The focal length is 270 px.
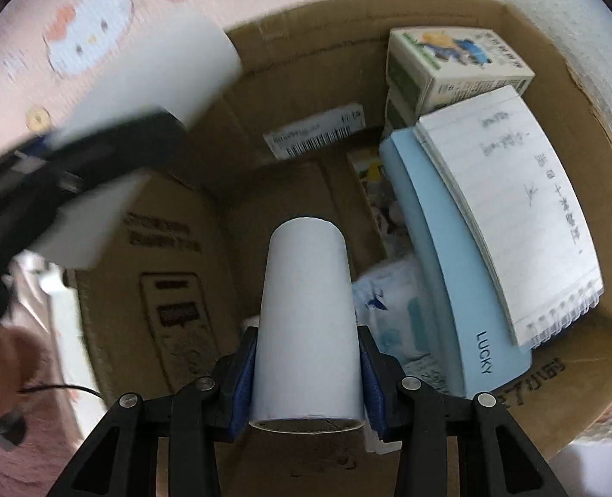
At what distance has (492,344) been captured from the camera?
95 millimetres

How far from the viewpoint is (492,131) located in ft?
0.306

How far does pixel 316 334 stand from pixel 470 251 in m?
0.077

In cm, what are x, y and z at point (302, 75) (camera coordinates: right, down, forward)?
(-0.2, -10.0, 13.0)

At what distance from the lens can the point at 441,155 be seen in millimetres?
103

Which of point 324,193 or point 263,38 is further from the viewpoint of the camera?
point 324,193

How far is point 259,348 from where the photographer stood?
9.7cm

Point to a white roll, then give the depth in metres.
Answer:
[308,317], 0.095 metres

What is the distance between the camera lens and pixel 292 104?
15.3cm

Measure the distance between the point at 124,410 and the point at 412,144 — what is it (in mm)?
156

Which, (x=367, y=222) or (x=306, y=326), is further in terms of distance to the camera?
(x=367, y=222)

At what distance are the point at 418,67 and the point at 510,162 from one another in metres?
0.060

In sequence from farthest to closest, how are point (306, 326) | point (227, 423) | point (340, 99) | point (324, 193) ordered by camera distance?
point (324, 193) → point (340, 99) → point (306, 326) → point (227, 423)

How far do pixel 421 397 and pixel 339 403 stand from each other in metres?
0.028

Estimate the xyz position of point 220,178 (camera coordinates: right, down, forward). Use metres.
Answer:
(-0.074, -0.061, 0.218)

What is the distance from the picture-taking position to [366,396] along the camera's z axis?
82 millimetres

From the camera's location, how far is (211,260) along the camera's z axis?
0.211 meters

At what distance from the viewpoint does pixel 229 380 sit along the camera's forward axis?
76mm

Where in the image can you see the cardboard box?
(166, 300)
